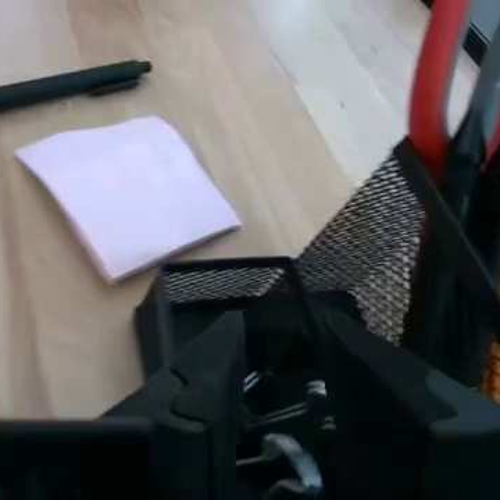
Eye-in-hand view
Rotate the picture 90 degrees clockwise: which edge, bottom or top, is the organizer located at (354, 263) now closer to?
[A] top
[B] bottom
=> B
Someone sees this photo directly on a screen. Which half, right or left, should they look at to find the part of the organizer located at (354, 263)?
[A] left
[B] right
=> B
